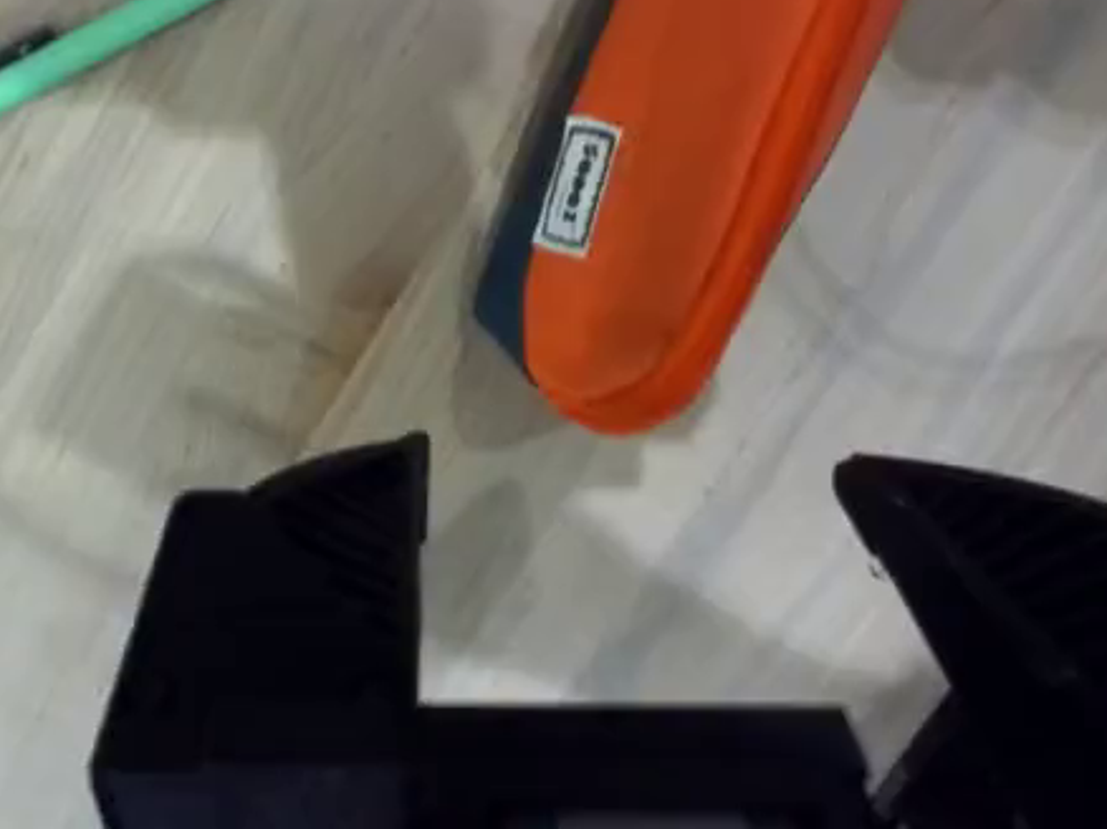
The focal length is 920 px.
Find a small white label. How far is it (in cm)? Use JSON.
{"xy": [582, 183], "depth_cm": 25.6}
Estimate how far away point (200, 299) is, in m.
0.290
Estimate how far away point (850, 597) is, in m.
0.365
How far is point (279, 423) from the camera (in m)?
0.304
